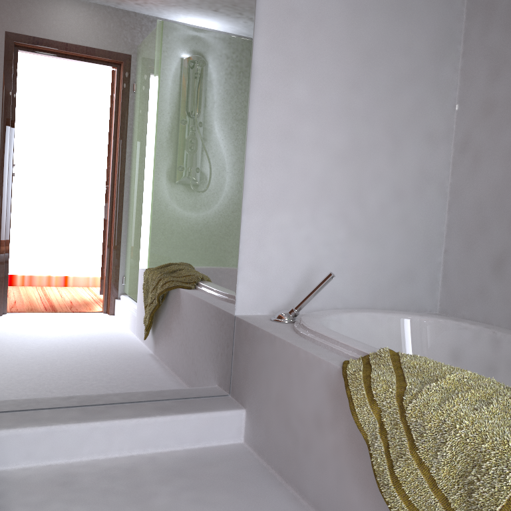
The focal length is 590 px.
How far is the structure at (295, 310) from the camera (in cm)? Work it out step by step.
Endpoints: (273, 321), (334, 274)
Physical size ~ 29.8 cm
Size in the image = sqrt((334 - 273)**2 + (321 - 274)**2) = 77 px
Depth = focal length * physical size / size in the image = 590 * 29.8 / 77 = 228.3 cm
